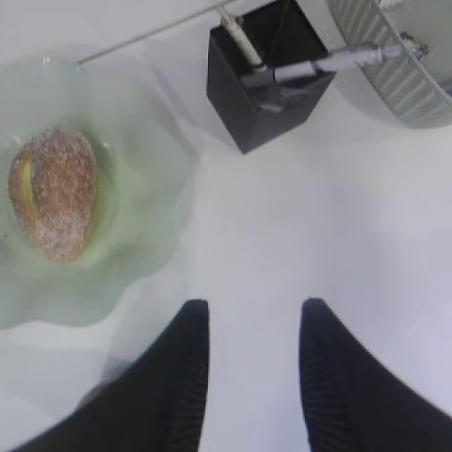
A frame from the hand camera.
[request] what length is the bread
In inches, please. Tell me briefly.
[reply] The longest measurement of the bread is around 4.1 inches.
